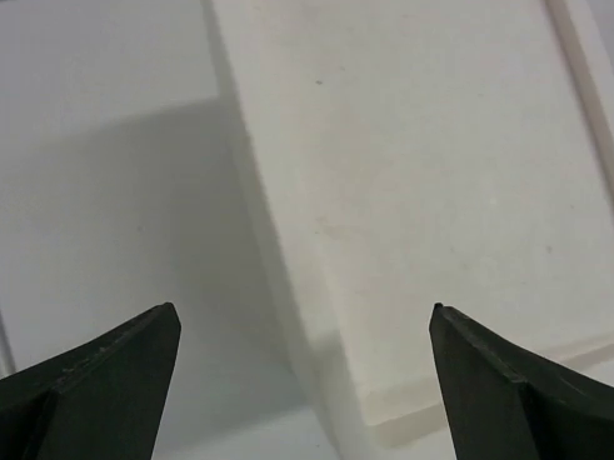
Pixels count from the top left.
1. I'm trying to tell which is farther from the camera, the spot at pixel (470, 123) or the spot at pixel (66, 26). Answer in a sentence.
The more distant is the spot at pixel (66, 26).
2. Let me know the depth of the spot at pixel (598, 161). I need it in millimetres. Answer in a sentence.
That's 257 mm.
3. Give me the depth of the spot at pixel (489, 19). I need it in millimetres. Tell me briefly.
Close to 263 mm.
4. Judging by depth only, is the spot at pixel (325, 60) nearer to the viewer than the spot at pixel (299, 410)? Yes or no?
Yes.
